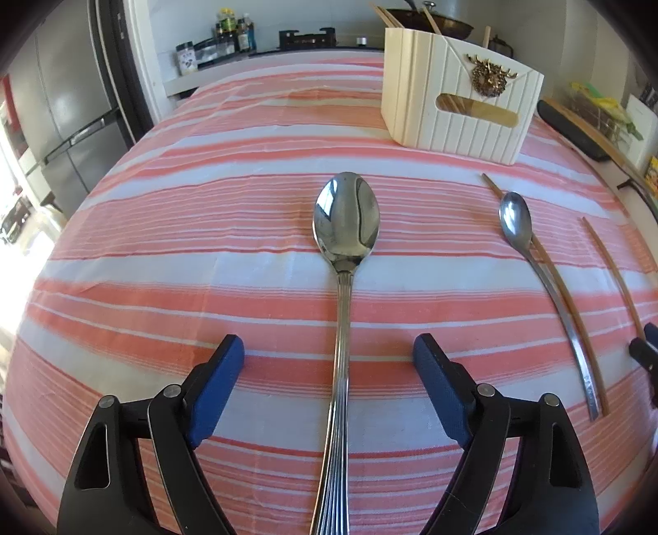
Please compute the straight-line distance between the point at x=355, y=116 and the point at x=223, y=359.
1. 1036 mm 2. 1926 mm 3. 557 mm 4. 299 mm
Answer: 4
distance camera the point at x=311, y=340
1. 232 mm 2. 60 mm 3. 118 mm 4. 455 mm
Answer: 3
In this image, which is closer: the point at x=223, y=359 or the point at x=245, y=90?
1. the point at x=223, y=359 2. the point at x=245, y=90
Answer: 1
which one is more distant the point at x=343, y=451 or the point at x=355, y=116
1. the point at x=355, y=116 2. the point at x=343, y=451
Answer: 1
